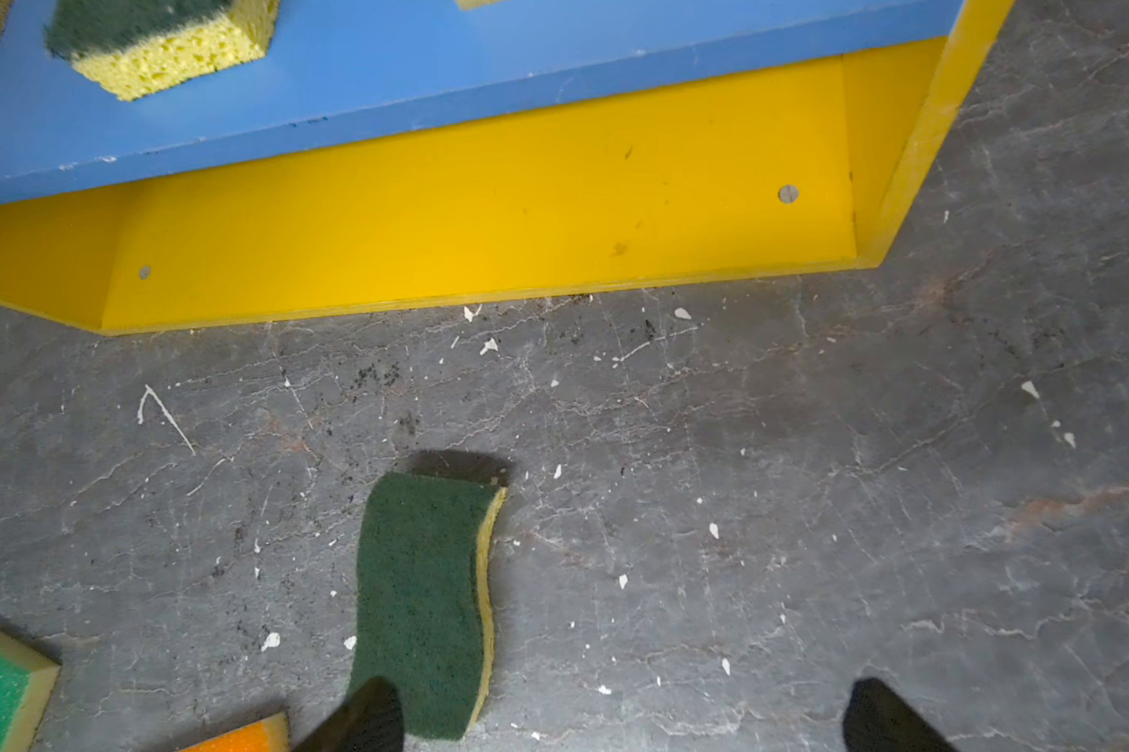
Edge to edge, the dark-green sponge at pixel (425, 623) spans 6.8cm.
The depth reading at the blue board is 16.9cm.
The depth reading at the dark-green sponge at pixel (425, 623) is 25.3cm.
